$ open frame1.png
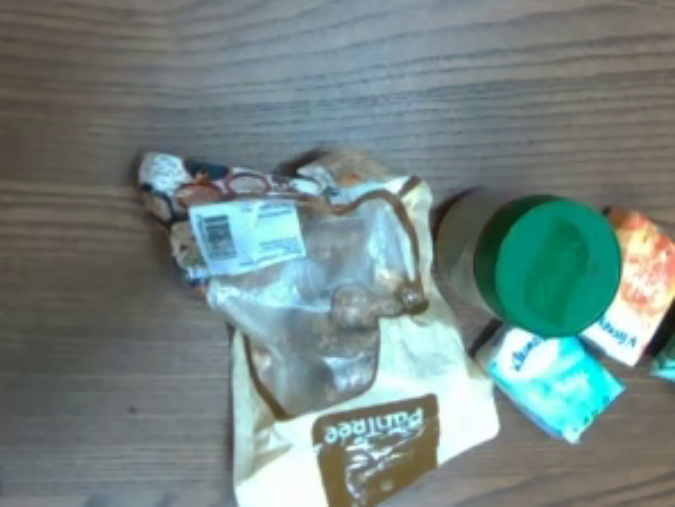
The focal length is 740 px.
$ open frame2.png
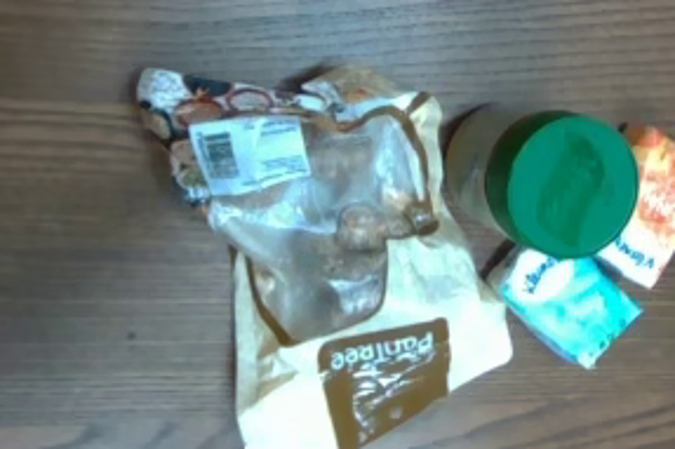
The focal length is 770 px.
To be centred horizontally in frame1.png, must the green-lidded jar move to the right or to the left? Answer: left
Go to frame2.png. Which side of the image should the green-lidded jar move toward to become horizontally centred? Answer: left
